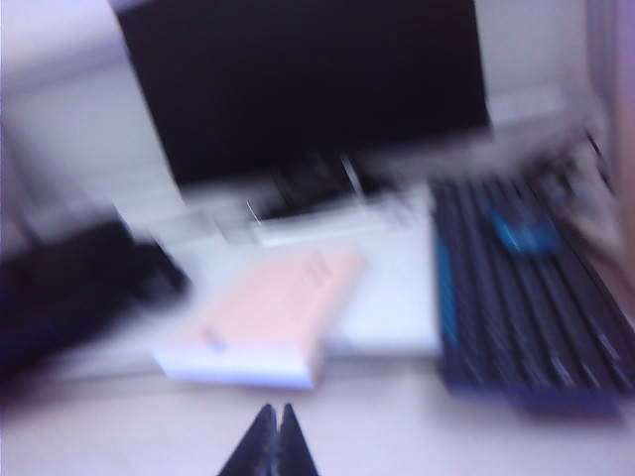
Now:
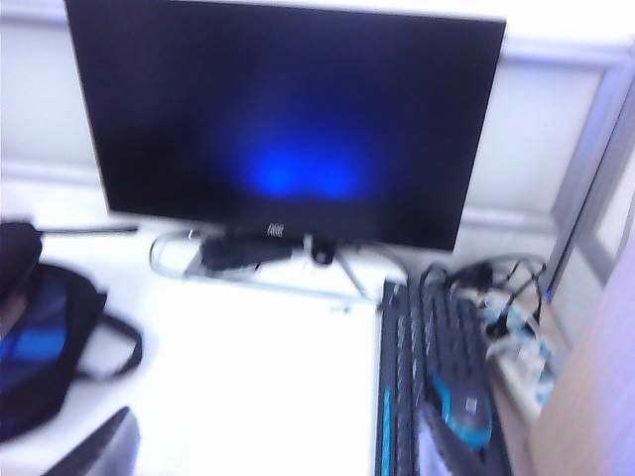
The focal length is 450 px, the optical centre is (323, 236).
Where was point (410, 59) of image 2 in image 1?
out of view
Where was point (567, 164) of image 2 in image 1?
out of view
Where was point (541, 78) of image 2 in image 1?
out of view
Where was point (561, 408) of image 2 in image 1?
out of view
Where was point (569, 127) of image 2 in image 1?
out of view
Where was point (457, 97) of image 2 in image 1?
out of view
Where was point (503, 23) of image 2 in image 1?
out of view
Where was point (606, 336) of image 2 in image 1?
out of view
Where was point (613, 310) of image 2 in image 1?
out of view
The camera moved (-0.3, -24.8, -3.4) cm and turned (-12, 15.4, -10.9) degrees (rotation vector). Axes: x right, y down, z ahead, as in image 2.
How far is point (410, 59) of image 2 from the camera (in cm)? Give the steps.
In image 1: out of view, so can't triangulate
Depth ≈ 54.7 cm
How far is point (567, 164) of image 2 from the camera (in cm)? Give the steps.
In image 1: out of view, so can't triangulate
Depth ≈ 73.0 cm
